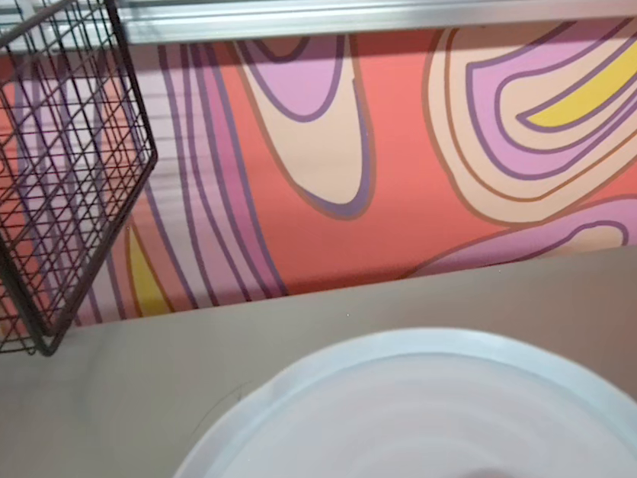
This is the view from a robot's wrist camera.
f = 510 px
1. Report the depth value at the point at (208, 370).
About 18.8 cm.
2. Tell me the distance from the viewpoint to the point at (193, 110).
About 34.9 cm.
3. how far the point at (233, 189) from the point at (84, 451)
About 22.8 cm.
